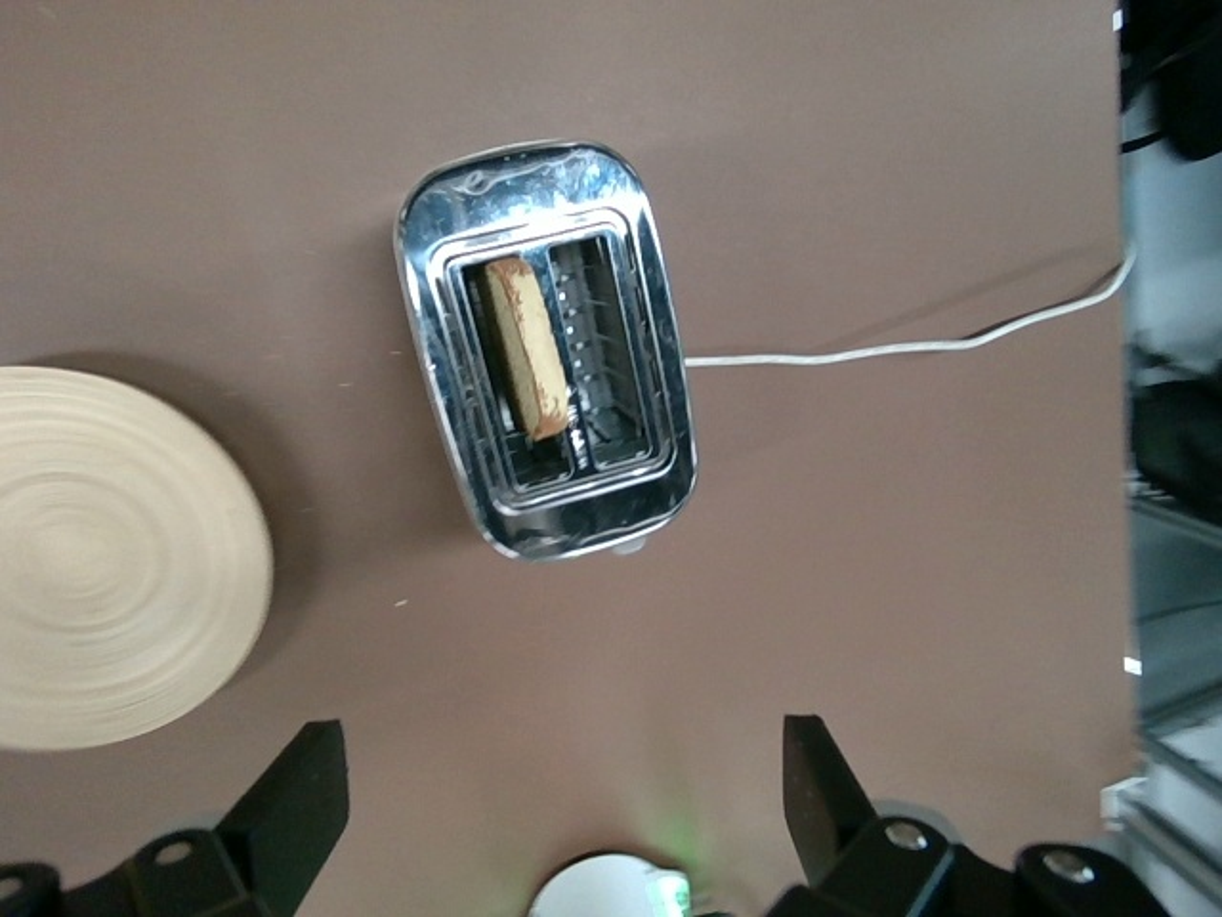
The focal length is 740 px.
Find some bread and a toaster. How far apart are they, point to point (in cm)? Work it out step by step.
Bread: pixel (520, 348), depth: about 43.1 cm
Toaster: pixel (554, 503), depth: about 47.0 cm
Gap across the image: about 9.4 cm
Depth gap = 47.0 - 43.1 = 3.9 cm
Straight-line distance = sqrt(gap across the image^2 + depth gap^2) = sqrt(9.4^2 + 3.9^2) = 10.2 cm
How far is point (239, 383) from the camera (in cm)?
57.3
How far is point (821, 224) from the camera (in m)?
0.643
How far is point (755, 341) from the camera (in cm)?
65.5
